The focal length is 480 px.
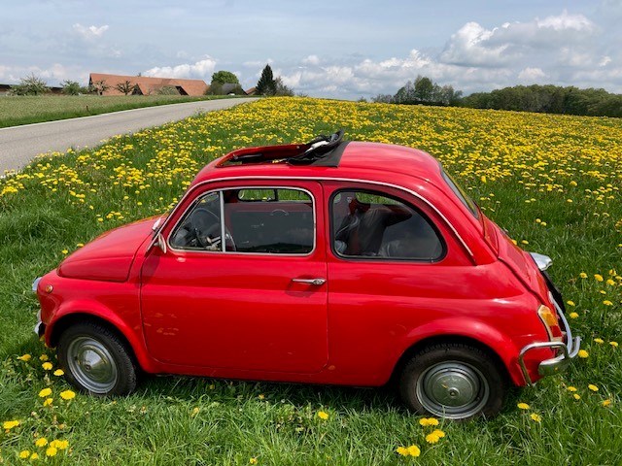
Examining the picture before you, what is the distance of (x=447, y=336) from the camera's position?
276cm

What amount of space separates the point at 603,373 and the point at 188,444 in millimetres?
2751

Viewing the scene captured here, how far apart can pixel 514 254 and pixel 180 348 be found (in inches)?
87.3

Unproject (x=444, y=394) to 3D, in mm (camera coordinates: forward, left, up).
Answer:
(2904, -806, -976)

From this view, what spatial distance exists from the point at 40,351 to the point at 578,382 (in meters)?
3.90

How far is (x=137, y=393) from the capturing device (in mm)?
3287

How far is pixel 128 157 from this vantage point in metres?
9.77

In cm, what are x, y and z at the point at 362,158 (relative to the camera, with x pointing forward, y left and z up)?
(305, -33, 47)

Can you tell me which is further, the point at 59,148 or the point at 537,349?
the point at 59,148

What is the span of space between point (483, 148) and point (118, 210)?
8.27 meters

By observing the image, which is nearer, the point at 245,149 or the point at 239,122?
the point at 245,149

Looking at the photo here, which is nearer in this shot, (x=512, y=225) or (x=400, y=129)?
(x=512, y=225)

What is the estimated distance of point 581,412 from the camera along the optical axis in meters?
2.84

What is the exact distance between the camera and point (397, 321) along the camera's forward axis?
276 centimetres

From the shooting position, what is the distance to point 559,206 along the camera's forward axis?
21.0ft

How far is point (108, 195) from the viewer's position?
7078mm

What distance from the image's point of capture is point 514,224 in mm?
5926

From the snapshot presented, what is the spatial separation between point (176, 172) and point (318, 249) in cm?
593

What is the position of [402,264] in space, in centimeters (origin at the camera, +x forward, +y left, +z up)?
(276, -53, -18)

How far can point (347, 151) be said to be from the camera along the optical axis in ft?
10.6

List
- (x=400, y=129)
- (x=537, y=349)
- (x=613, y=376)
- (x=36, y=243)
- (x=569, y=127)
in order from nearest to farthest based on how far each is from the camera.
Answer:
1. (x=537, y=349)
2. (x=613, y=376)
3. (x=36, y=243)
4. (x=400, y=129)
5. (x=569, y=127)

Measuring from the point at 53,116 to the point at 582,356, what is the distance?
23.6 m

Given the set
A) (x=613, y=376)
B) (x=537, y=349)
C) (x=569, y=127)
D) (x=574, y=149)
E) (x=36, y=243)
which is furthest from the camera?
(x=569, y=127)
